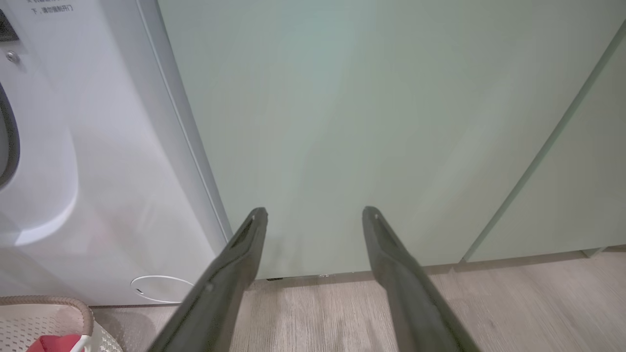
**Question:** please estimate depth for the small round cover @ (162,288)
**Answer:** About 16.6 inches.

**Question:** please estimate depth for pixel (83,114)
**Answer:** About 8.0 inches.

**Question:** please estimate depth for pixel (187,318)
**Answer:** About 2.3 inches.

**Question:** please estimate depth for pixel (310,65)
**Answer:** About 8.2 inches.

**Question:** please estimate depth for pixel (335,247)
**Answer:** About 15.7 inches.

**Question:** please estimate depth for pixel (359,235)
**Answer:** About 15.2 inches.

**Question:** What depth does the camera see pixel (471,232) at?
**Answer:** About 16.2 inches.

